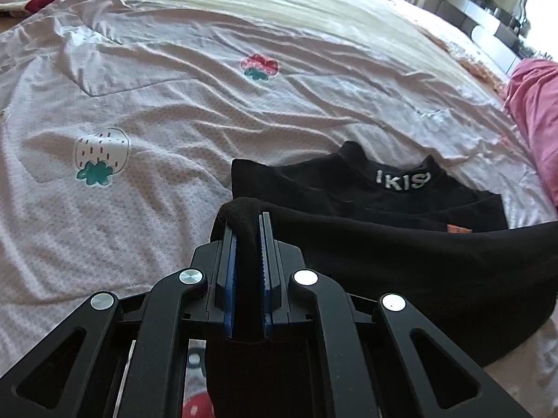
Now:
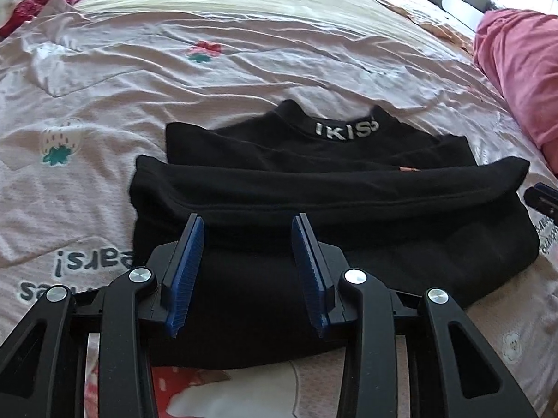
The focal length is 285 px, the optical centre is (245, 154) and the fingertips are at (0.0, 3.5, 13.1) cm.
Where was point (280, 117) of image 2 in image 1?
[344, 160]
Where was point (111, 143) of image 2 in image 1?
[165, 169]
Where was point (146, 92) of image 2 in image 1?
[201, 108]
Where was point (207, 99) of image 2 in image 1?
[270, 129]
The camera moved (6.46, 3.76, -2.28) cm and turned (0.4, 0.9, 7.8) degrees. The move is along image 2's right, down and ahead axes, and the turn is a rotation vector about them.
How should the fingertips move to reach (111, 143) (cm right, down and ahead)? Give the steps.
Same point in image 1: (165, 169)
Lens distortion: too large to triangulate
Estimated depth: about 27.5 cm
Right of the camera: about -14.0 cm
Down from the camera: about -1.2 cm
From the fingertips = (right, down, depth) - fingertips = (-14.0, -1.2, 27.5) - (0.0, 3.5, 13.1) = (-14.0, -4.7, 14.4) cm
Would the fingertips close on that exact spot? no
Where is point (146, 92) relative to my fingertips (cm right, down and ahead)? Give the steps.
Same point in image 1: (201, 108)
Lens distortion: too large to triangulate
Estimated depth: about 33.9 cm
Right of the camera: about -12.5 cm
Down from the camera: about -7.9 cm
From the fingertips = (right, down, depth) - fingertips = (-12.5, -7.9, 33.9) - (0.0, 3.5, 13.1) = (-12.5, -11.4, 20.8) cm
Would the fingertips close on that exact spot? no
